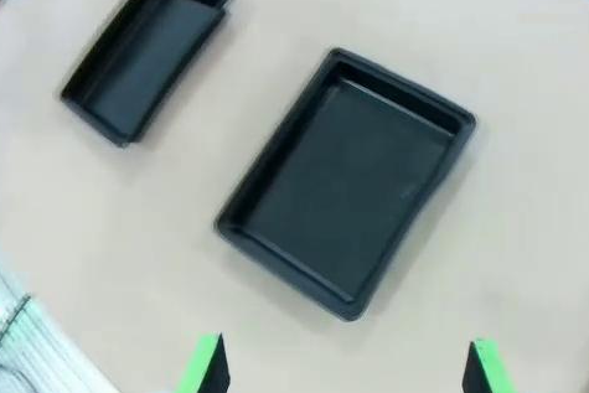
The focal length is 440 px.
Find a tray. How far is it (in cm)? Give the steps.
Position in the image: (324, 208)
Edge pixels: (282, 277), (404, 80)
Size in the image = √((404 - 282)² + (277 - 80)²) = 232 px
Real size ≈ 18.8 cm
Depth = focal length · real size / size in the image = 440 · 18.8 / 232 = 35.7 cm
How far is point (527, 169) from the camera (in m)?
0.350
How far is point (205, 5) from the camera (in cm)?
42.9
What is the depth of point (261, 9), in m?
0.419
